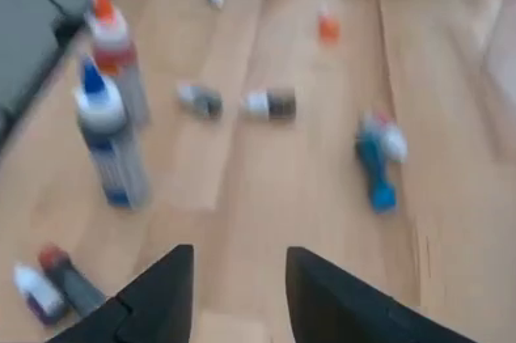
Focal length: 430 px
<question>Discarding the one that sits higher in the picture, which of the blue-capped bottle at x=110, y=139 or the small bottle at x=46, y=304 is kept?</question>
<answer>the small bottle</answer>
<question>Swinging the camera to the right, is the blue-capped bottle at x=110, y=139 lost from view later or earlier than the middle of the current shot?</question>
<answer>earlier</answer>
